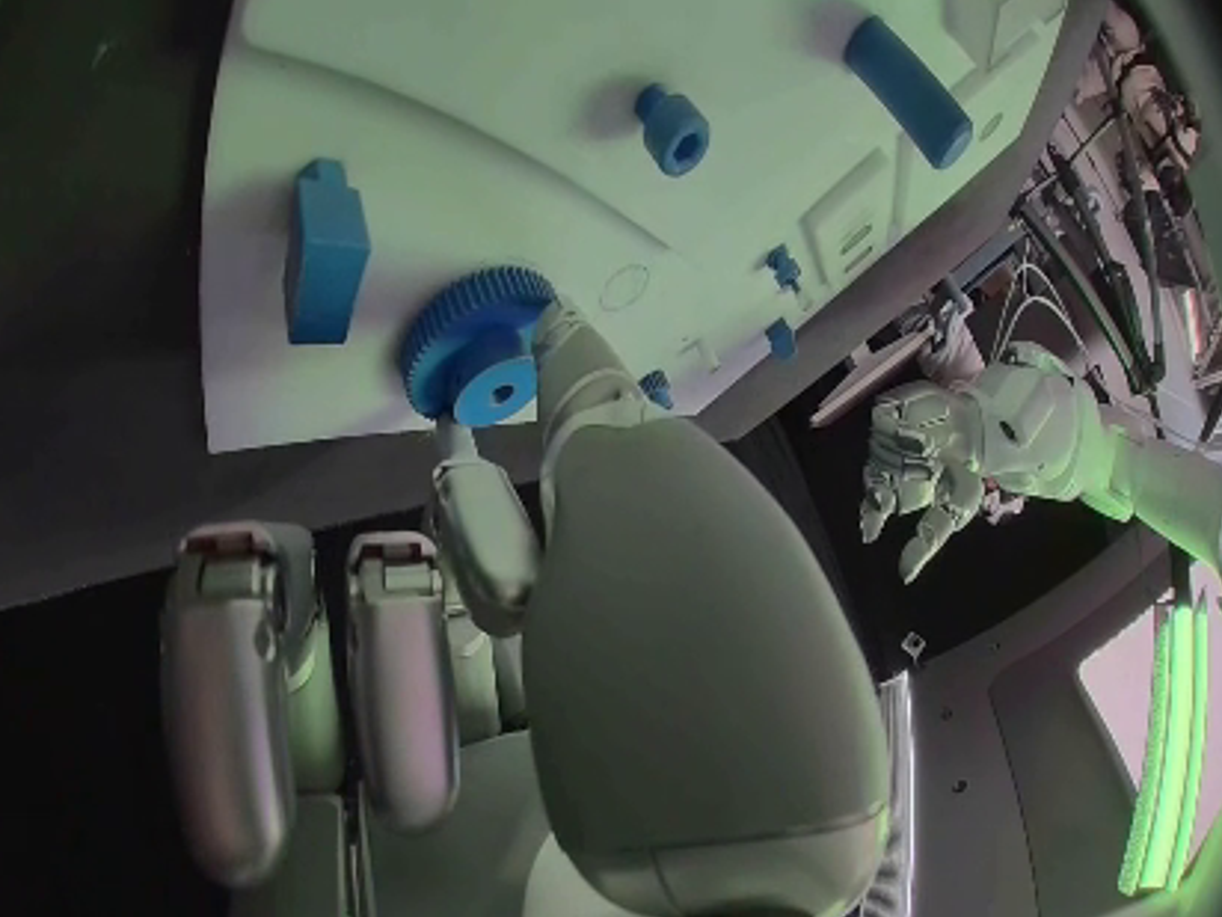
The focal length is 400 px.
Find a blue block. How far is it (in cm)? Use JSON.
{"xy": [321, 247], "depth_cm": 5.6}
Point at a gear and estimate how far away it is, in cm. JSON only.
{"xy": [476, 351], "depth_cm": 11.9}
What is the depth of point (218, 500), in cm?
13.6
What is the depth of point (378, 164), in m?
0.070
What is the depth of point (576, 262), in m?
0.129
